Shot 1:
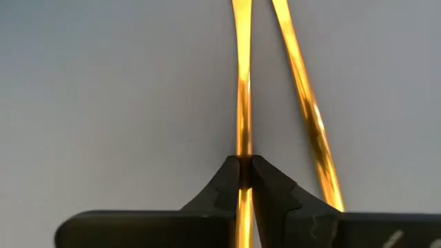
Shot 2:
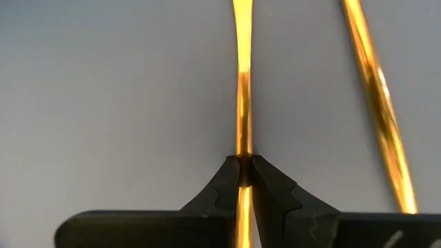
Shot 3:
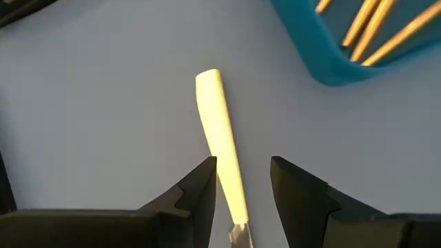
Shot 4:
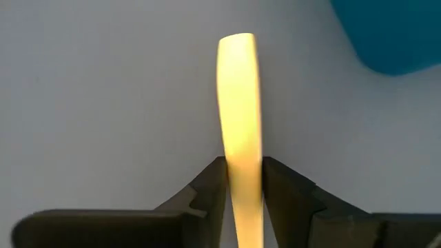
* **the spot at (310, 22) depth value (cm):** 13.6
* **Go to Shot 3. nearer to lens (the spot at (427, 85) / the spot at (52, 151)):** spot at (427, 85)
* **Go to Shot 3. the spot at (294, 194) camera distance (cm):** 7.8
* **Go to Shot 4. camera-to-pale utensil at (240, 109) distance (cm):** 9.9
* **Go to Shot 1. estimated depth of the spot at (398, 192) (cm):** 12.7
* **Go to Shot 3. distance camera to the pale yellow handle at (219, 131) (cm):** 18.5
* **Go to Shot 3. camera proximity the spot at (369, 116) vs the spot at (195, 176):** spot at (195, 176)
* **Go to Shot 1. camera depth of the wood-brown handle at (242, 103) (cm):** 11.8
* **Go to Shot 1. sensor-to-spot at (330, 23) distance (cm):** 11.1
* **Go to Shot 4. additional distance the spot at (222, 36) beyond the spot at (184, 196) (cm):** 7.5
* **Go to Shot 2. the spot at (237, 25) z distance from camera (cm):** 11.2
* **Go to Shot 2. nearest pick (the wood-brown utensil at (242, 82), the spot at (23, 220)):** wood-brown utensil at (242, 82)
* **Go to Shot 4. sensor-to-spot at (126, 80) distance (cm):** 14.2
